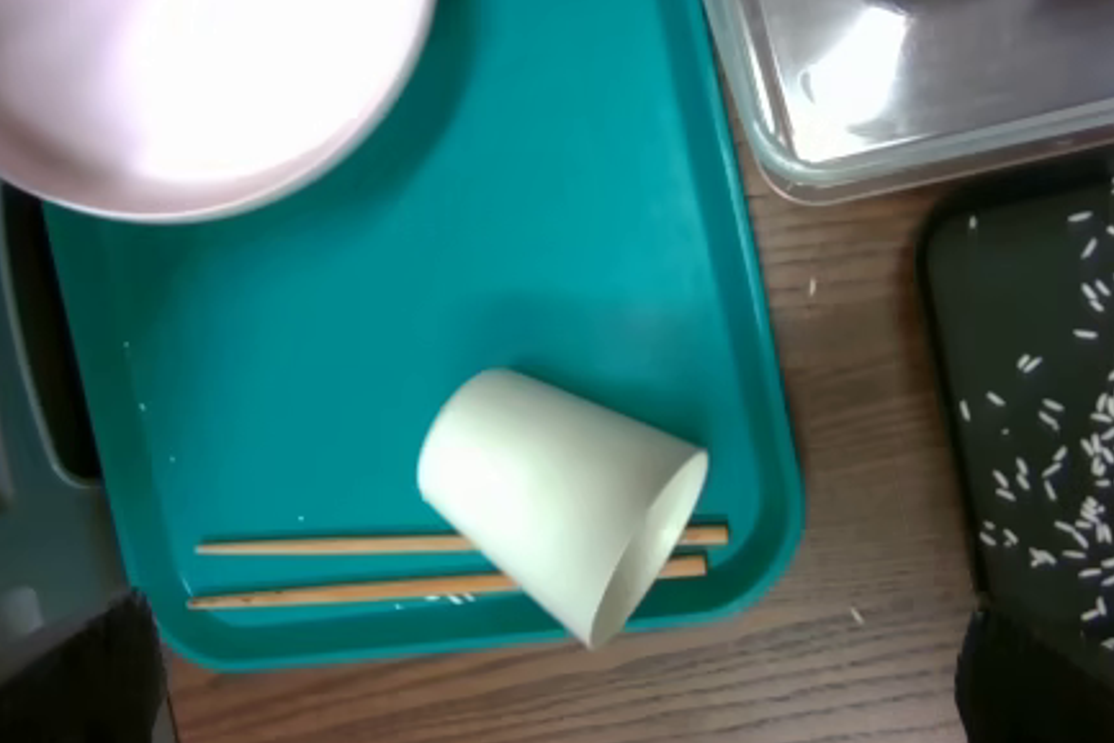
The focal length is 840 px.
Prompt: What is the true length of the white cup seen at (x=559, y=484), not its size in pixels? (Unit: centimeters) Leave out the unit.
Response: 9.8

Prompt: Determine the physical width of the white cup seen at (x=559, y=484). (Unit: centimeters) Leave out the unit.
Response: 6.6

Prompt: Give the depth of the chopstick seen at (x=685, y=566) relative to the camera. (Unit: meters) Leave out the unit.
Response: 0.322

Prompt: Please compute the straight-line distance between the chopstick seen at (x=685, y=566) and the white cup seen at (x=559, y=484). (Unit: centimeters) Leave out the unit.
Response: 8.6

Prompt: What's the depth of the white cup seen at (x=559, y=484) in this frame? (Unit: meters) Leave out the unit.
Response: 0.266

